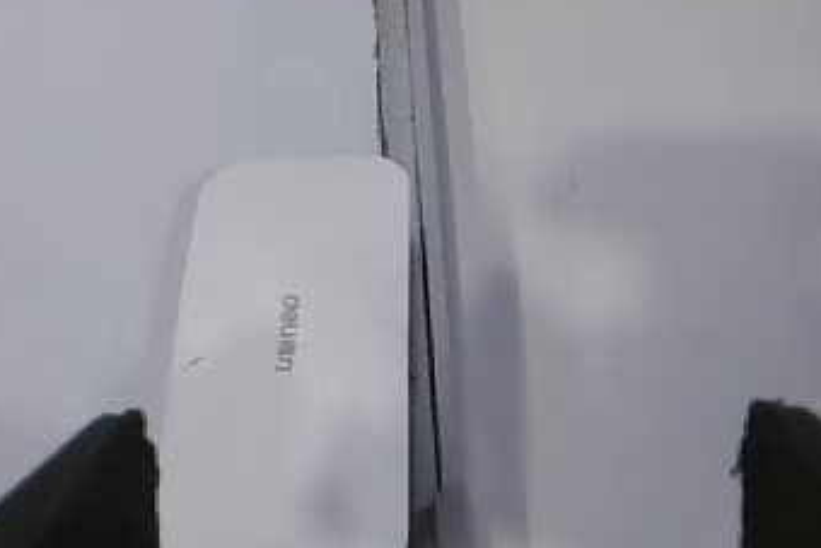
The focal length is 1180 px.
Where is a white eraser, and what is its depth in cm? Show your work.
Pixel: (286, 508)
Endpoints: (170, 386), (406, 386)
Span in pixels = 406 − 170 = 236 px
Actual span ≈ 6.2 cm
Depth = focal length × actual span ÷ span in pixels = 1180 × 6.2 ÷ 236 = 31.0 cm
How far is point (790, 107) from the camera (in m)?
0.417
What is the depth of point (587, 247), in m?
0.384
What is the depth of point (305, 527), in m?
0.290
